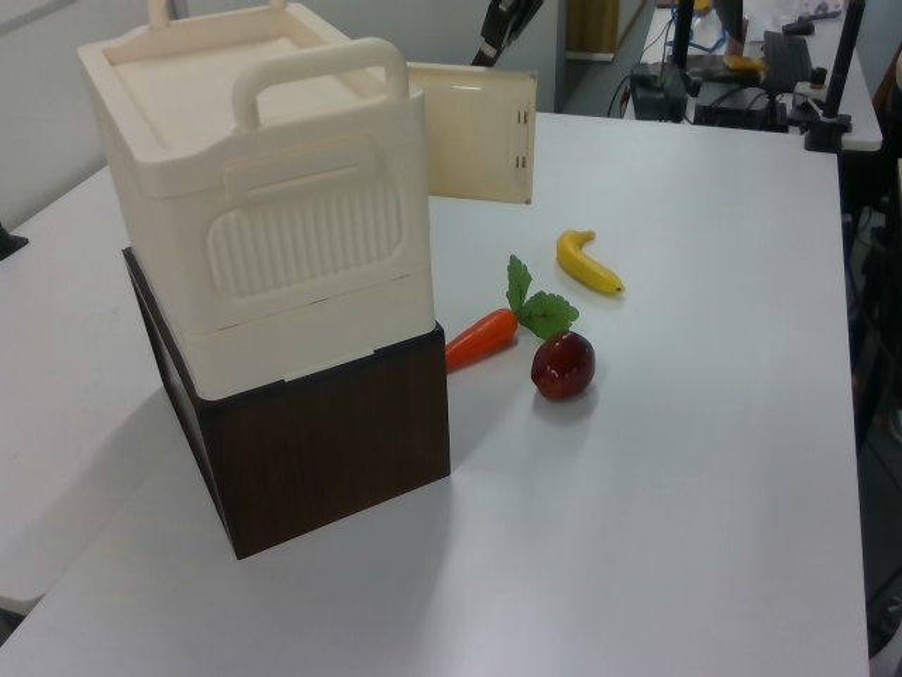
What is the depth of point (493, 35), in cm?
92.1
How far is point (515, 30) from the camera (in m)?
0.925
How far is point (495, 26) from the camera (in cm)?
90.0
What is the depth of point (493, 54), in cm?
95.2
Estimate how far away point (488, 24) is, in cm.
90.5
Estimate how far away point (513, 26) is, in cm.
92.3
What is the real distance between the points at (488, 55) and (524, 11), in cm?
6.4
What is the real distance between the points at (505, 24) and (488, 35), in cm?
3.9
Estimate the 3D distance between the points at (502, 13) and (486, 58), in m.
0.080
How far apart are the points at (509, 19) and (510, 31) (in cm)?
5.1
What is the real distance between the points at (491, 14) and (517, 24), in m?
0.044
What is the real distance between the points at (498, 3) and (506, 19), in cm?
1.7
